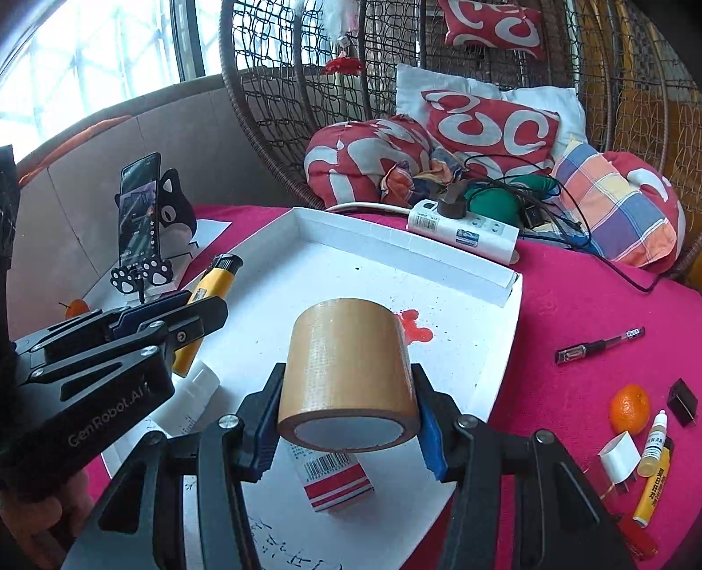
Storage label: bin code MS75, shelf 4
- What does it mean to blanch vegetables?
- Boil briefly, then cool in ice water
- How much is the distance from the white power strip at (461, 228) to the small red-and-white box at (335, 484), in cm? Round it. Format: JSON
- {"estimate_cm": 25}
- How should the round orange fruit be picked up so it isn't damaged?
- Gently, without squeezing hard
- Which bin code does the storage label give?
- MS75
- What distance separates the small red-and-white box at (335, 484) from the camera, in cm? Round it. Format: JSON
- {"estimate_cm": 11}
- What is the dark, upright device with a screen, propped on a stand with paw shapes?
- A smartphone
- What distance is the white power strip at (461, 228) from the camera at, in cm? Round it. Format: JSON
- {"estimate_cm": 27}
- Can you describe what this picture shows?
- A gripper holds a roll of brown tape over a shallow white tray on a bright pink cloth, with small items around it and a wicker seat with patterned cushions behind.
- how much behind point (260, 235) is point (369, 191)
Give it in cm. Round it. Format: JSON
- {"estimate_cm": 9}
